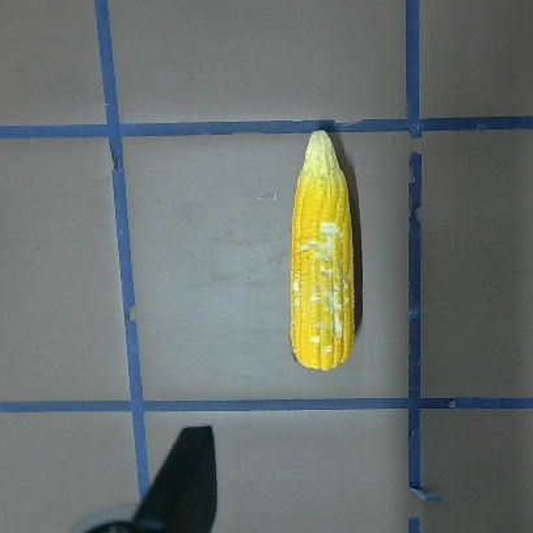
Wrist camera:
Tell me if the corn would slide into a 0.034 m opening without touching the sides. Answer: no
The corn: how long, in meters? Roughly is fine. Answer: around 0.19 m
